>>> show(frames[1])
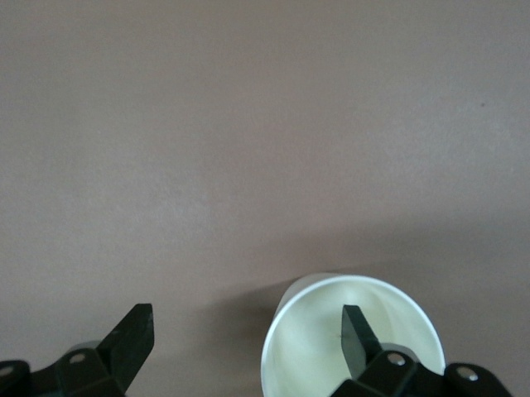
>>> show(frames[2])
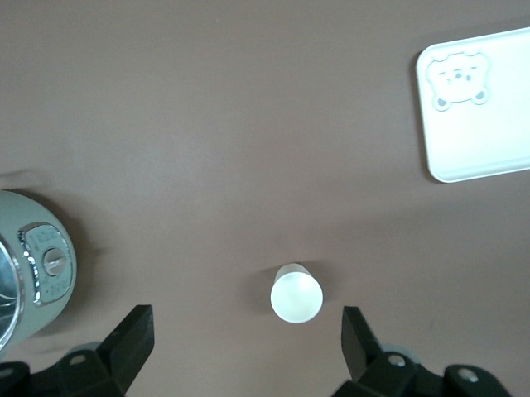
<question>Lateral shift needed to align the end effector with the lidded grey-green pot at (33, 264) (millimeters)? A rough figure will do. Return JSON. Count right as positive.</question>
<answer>{"right_mm": -314}</answer>
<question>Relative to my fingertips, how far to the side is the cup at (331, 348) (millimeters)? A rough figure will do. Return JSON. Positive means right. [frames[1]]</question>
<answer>{"right_mm": 52}</answer>
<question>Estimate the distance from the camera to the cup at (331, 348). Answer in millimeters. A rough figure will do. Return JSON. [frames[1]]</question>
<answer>{"result_mm": 210}</answer>
